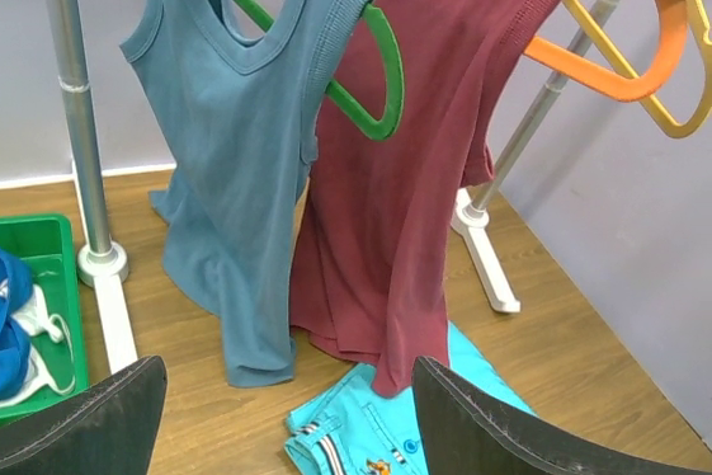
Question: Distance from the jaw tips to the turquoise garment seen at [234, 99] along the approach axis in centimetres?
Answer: 32.2 cm or so.

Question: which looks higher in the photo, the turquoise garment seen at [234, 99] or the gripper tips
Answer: In the photo, the turquoise garment seen at [234, 99] appears higher than the gripper tips.

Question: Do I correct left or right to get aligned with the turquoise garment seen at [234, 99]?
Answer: For the turquoise garment seen at [234, 99], it's left.

